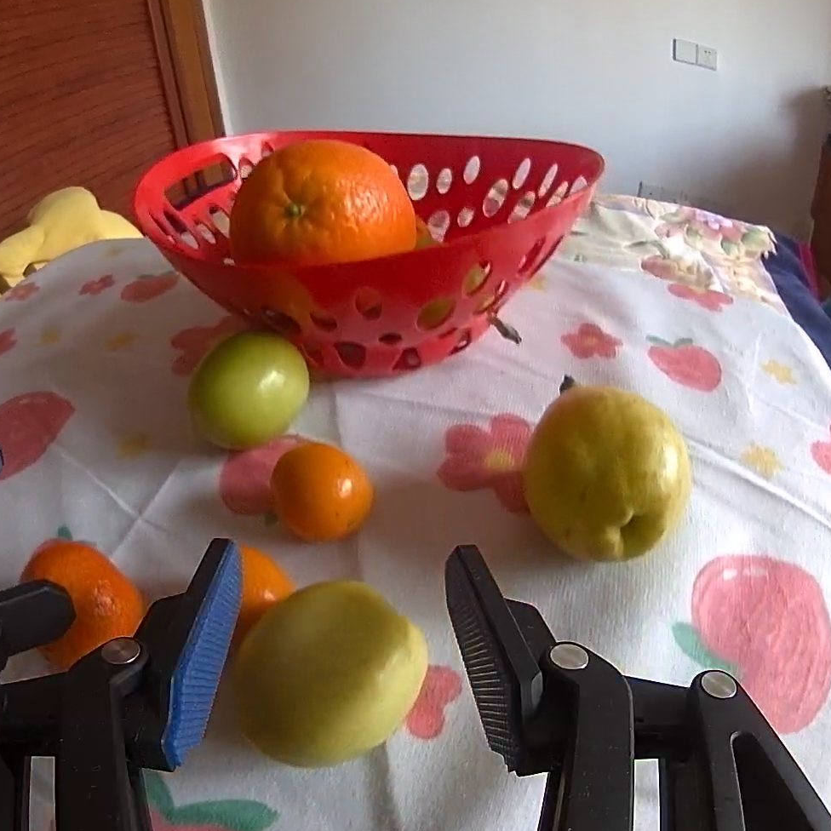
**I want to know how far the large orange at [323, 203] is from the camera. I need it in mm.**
169 millimetres.

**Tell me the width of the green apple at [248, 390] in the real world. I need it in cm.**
5.3 centimetres.

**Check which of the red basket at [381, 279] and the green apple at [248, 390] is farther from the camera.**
The green apple.

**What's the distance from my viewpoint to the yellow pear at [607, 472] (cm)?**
13.9 centimetres.

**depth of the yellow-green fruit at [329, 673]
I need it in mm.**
112 millimetres.

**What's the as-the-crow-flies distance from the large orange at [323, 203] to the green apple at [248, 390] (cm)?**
7.9 centimetres.

